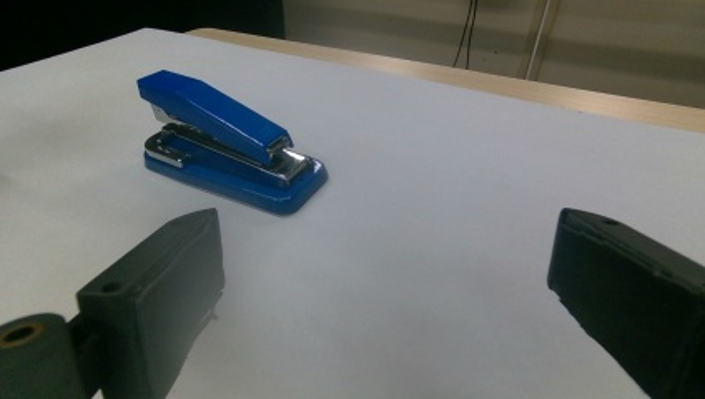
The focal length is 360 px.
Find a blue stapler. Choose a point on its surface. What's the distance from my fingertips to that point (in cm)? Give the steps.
Where the fingertips would meet: pixel (380, 220), depth ≈ 11.2 cm
Blue stapler: pixel (218, 148), depth ≈ 23.2 cm
Ahead = object depth - fingertip depth = 23.2 - 11.2 = 12.0 cm
Right of the fingertips ≈ -9.5 cm
Down from the fingertips ≈ -3.9 cm
Total distance = √(ahead² + right² + down²) = √(12.0² + (-9.5)² + (-3.9)²) = 15.8 cm
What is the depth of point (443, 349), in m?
0.15
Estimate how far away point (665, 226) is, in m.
0.20
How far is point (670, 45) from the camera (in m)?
1.07
